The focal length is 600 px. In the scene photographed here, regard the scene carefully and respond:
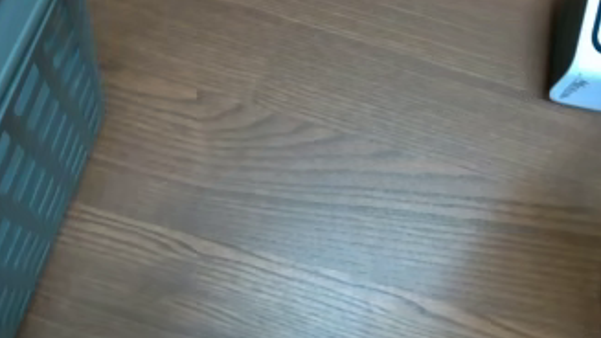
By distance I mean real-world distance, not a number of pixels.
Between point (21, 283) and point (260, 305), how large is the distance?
7.18 inches

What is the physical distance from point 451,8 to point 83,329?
17.20 inches

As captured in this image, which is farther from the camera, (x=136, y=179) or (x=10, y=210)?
(x=136, y=179)

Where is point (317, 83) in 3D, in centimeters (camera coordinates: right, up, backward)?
(1.5, 7.6, -54.4)

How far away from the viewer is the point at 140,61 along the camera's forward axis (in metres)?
0.531

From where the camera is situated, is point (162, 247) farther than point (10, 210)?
Yes

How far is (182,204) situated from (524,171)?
0.309m

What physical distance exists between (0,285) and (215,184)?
0.655 feet

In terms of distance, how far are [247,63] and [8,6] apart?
0.303 metres

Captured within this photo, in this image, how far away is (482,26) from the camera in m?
0.577

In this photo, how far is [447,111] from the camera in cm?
55.1

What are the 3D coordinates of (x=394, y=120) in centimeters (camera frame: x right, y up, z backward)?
(8.5, 4.3, -54.3)

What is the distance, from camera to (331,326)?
49.1 centimetres

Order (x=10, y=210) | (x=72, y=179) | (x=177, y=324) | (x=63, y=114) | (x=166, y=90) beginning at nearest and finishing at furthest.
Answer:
(x=10, y=210), (x=63, y=114), (x=72, y=179), (x=177, y=324), (x=166, y=90)

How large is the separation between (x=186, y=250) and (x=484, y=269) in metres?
0.258

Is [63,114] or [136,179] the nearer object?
[63,114]

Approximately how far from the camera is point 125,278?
0.483 meters

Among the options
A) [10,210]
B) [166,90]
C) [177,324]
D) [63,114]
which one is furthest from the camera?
[166,90]

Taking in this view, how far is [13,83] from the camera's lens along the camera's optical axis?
24.8cm

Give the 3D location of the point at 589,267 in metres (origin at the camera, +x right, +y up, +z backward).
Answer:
(0.262, -0.090, -0.529)

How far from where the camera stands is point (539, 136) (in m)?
0.555

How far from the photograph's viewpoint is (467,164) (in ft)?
1.773

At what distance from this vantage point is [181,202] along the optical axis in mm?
503
